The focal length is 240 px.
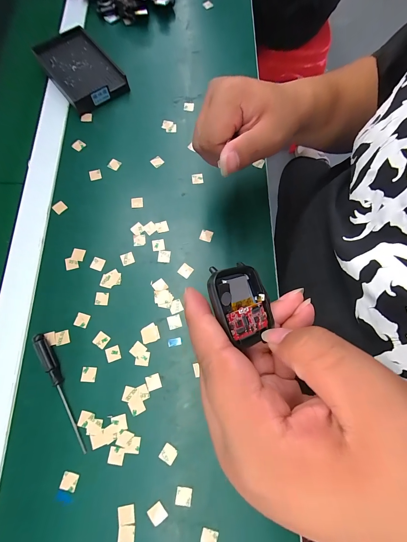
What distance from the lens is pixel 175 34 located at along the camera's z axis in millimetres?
430

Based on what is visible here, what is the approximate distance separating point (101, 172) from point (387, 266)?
353mm

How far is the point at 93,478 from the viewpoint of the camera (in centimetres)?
24.7

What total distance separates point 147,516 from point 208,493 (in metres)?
0.062

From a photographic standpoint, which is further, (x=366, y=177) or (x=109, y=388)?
(x=109, y=388)

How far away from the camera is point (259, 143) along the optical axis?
0.195 m

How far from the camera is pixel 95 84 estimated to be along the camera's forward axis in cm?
37.9

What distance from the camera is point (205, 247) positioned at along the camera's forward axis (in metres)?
0.319

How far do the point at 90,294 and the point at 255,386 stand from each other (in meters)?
0.254

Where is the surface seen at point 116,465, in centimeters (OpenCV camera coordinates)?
(-8.9, 19.9, 25.0)

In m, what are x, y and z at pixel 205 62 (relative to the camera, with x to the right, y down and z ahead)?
(0.003, -0.384, 0.450)

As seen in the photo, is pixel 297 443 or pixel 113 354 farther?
pixel 113 354

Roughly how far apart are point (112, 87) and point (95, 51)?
2.89 inches

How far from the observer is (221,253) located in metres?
0.317

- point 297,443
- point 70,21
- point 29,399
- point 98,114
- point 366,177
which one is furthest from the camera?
point 70,21

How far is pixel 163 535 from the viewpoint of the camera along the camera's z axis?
235 mm

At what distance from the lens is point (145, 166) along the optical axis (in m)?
0.351

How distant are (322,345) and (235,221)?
24.3cm

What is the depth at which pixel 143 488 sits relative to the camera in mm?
246

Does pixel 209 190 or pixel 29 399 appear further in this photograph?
pixel 209 190

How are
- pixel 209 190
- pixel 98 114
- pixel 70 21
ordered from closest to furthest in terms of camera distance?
pixel 209 190, pixel 98 114, pixel 70 21

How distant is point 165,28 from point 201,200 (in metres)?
0.358

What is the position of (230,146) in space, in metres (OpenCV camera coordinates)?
(0.021, -0.095, 0.187)
